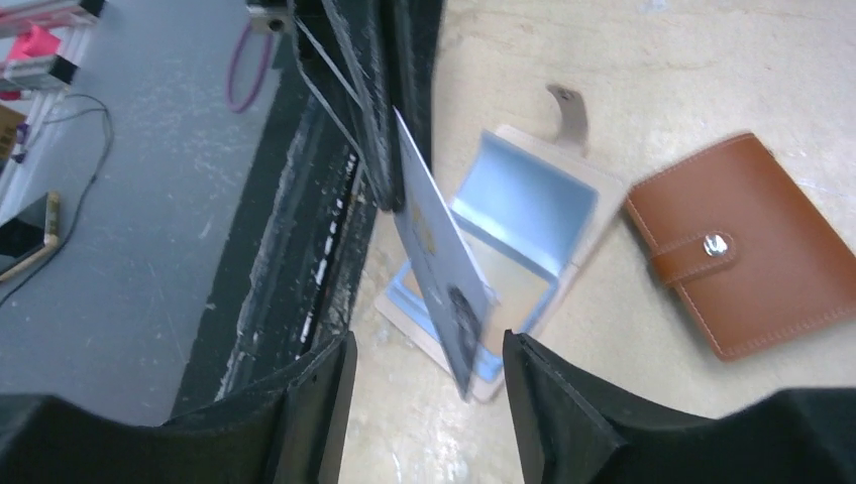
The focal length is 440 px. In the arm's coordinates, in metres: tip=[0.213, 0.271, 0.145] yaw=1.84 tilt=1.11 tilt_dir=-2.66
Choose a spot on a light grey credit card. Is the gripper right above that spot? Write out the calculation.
Light grey credit card: pixel (450, 277)
Spot straight below the gripper: (518, 342)
Error right in the image ≈ 0.017 m (measured in the arm's xy plane; from this camera angle, the point appears left of the landing spot)
Error up in the image ≈ 0.011 m
Image right, in the arm's axes = (cos(yaw), sin(yaw)) = (cos(1.84), sin(1.84)) = (-0.266, 0.964)
Image up, in the arm's axes = (-sin(yaw), cos(yaw)) = (-0.964, -0.266)
Move = error right × image right + error up × image up = 0.017 × (-0.266, 0.964) + 0.011 × (-0.964, -0.266) = (-0.015, 0.013) m
Goal = tip + move = (0.213, 0.271) + (-0.015, 0.013) = (0.198, 0.284) m
Length of the move = √((-0.015)² + 0.013²) = 0.01985 m
Lined up (within 0.02 m)? 0.01985 < 0.02, so yes
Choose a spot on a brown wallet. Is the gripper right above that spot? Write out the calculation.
Brown wallet: pixel (753, 259)
Spot straight below the gripper: (518, 342)
Error right in the image ≈ 0.123 m
Error up in the image ≈ 0.038 m
Image right, in the arm's axes = (cos(yaw), sin(yaw)) = (cos(1.84), sin(1.84)) = (-0.266, 0.964)
Image up, in the arm's axes = (-sin(yaw), cos(yaw)) = (-0.964, -0.266)
Move = error right × image right + error up × image up = 0.123 × (-0.266, 0.964) + 0.038 × (-0.964, -0.266) = (-0.069, 0.108) m
Goal = tip + move = (0.213, 0.271) + (-0.069, 0.108) = (0.144, 0.379) m
Length of the move = √((-0.069)² + 0.108²) = 0.128 m
Lined up (within 0.02 m)? 0.128 ≥ 0.02, so no
